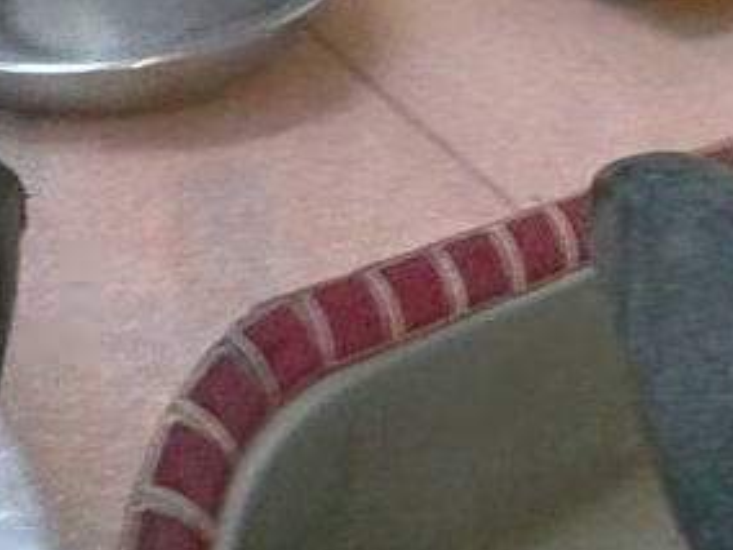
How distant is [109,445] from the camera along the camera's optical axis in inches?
7.98

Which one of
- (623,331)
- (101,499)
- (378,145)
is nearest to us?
(623,331)

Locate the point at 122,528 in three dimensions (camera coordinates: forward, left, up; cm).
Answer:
(18.9, 4.5, -4.5)

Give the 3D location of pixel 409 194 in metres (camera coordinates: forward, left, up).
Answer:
(0.278, -0.011, 0.022)

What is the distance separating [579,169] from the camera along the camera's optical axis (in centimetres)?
30.0

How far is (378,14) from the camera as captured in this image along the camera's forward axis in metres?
0.351

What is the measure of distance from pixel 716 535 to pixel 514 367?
0.204 m

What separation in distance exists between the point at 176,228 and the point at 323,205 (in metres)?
0.040

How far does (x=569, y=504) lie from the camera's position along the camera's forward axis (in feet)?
1.175

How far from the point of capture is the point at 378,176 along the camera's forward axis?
28.2cm

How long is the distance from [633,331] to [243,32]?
0.662 ft

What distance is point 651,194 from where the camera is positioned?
9.2 centimetres

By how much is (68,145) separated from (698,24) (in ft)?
0.765

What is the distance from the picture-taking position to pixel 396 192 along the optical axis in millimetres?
278

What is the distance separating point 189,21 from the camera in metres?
0.325

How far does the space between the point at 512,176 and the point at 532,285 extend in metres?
0.037

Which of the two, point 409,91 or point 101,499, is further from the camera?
point 409,91

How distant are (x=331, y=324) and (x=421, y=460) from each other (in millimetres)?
61

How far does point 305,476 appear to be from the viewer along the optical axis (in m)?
0.241

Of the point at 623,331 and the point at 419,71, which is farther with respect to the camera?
the point at 419,71

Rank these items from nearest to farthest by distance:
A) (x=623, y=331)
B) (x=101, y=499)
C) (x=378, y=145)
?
(x=623, y=331) < (x=101, y=499) < (x=378, y=145)

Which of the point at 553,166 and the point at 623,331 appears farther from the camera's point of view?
the point at 553,166

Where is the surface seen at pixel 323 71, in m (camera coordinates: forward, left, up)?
(0.318, 0.014, 0.065)
